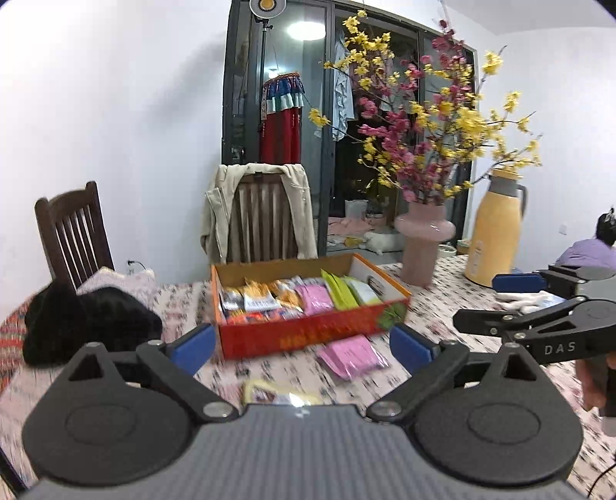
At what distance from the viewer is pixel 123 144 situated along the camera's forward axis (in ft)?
4.14

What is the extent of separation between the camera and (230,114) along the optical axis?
1687 millimetres

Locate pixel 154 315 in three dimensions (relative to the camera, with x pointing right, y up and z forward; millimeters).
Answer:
(-256, -104, 440)

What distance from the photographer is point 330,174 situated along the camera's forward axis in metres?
2.07

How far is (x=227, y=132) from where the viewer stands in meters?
1.71

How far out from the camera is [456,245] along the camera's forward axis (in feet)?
8.41

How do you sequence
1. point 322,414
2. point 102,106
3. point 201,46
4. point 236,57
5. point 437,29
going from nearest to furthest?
point 322,414 < point 102,106 < point 201,46 < point 236,57 < point 437,29

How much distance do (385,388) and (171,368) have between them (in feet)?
1.14

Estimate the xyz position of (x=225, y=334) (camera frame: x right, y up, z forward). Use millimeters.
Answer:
(-106, -109, 375)

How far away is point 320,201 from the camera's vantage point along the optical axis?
6.999 ft

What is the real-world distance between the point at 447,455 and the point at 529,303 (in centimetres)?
67.8

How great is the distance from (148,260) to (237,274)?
4.671 ft

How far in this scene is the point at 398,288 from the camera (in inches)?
19.69

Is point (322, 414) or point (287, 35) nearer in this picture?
point (322, 414)

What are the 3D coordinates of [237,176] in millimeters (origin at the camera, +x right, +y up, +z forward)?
(-302, 360, 1267)

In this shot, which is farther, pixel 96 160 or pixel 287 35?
pixel 287 35

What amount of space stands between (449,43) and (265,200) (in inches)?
43.07

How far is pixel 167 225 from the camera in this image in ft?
5.59

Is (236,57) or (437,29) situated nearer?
(236,57)

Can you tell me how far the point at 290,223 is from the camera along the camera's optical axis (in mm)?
1395

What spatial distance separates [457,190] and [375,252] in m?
2.42

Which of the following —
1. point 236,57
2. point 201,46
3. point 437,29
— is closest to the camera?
point 201,46

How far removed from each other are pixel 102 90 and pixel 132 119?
1.660 ft
